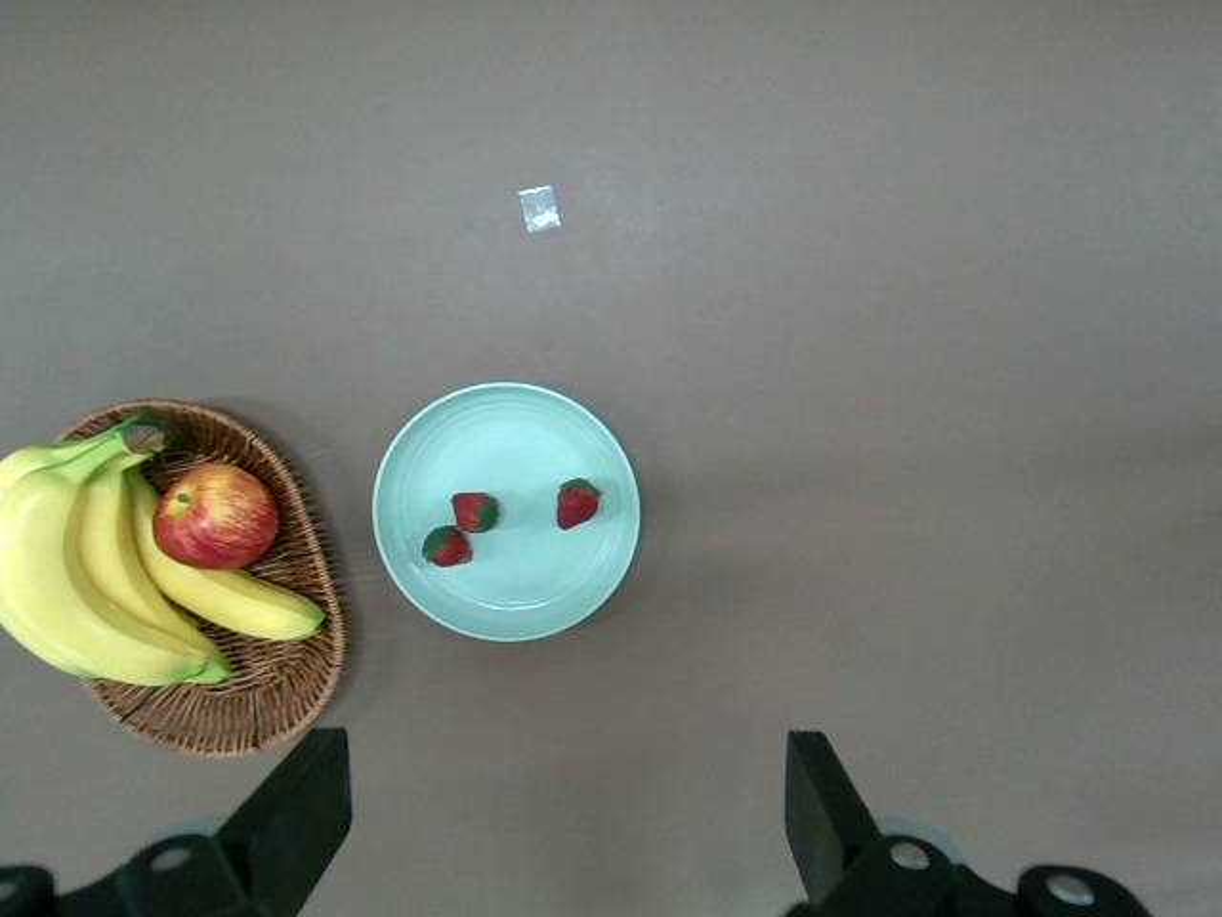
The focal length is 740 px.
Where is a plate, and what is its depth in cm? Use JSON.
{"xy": [506, 430], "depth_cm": 56.1}
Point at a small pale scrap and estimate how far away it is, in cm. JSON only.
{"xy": [539, 209], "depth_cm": 53.7}
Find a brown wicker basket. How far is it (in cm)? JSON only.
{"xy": [289, 677], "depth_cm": 58.1}
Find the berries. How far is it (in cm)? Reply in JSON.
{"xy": [449, 547], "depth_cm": 54.9}
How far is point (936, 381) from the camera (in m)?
0.57
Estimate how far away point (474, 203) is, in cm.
53.5
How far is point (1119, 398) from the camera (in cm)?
57.3
